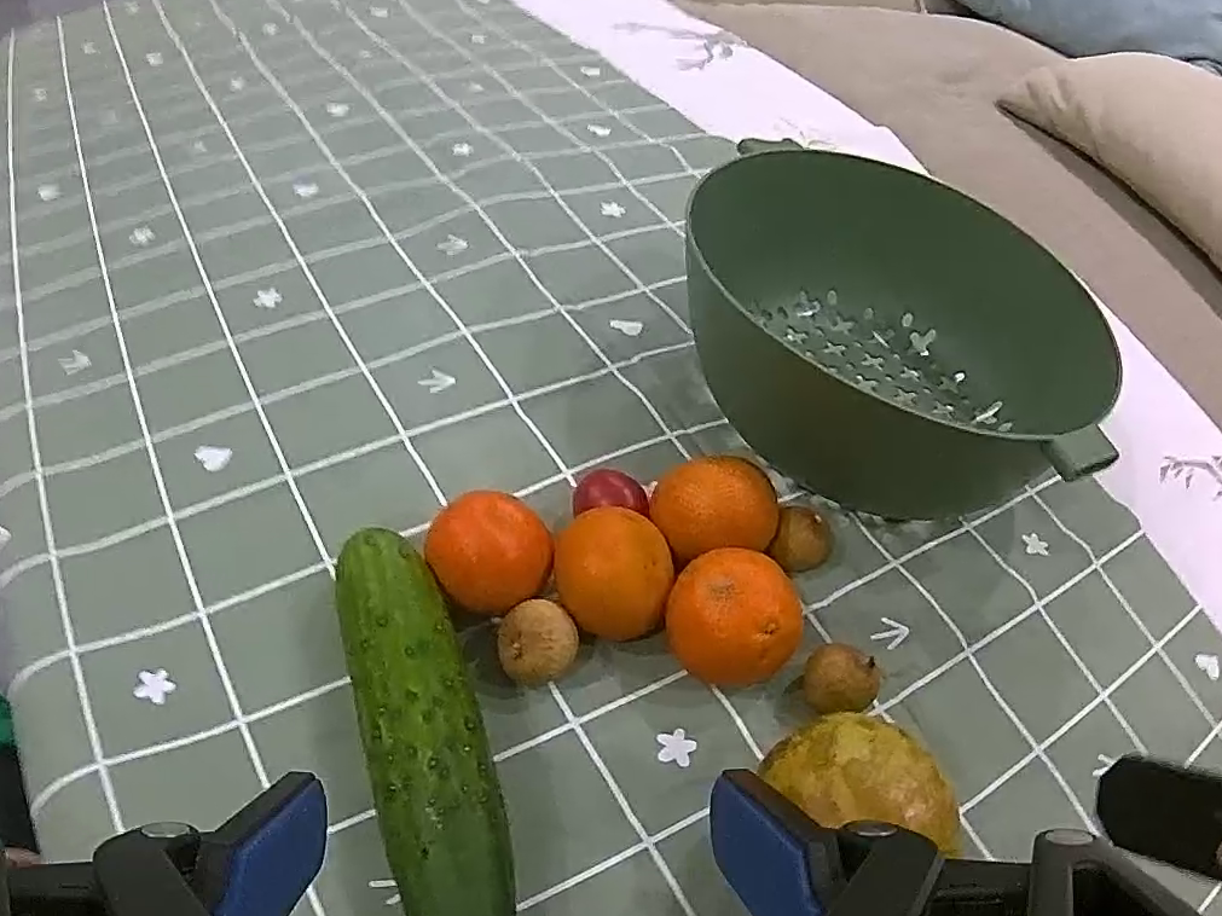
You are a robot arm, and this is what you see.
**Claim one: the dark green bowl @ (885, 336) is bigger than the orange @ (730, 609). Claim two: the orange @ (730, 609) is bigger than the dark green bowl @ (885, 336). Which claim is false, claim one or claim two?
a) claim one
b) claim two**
b) claim two

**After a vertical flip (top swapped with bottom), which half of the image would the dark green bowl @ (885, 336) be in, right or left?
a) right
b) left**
a) right

